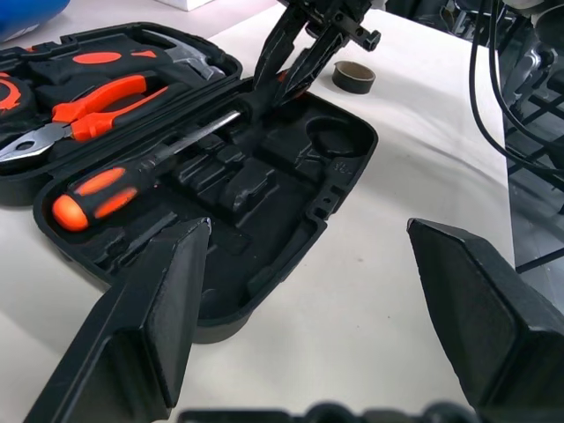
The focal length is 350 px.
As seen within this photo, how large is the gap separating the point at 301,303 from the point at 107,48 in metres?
0.275

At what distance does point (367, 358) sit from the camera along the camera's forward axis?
185 millimetres

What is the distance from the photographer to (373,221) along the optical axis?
0.259m

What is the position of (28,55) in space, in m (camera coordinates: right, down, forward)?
(-0.192, -0.121, 0.262)

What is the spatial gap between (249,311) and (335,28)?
0.225 metres

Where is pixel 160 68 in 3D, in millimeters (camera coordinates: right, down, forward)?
(-103, -126, 298)

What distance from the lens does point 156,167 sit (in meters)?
0.221

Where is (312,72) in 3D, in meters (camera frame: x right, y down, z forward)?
(0.026, -0.115, 0.281)

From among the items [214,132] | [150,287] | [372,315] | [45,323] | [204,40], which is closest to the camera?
[150,287]

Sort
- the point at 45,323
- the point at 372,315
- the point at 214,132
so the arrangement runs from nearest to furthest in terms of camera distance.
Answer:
the point at 45,323 → the point at 372,315 → the point at 214,132

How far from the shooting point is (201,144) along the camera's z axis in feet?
0.806

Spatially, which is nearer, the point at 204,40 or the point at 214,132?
the point at 214,132

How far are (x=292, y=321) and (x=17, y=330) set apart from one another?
0.432 feet

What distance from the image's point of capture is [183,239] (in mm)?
81

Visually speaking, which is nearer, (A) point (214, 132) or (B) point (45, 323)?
(B) point (45, 323)

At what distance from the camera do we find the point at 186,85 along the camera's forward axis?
288mm

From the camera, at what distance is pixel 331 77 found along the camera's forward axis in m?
0.417

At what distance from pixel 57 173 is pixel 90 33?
0.598 feet

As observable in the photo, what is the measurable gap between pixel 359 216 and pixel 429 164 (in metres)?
0.119

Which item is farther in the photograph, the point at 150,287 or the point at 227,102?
the point at 227,102

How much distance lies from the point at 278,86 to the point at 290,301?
18.0 centimetres

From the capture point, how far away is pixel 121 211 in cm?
20.7

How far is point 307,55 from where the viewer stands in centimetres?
27.5
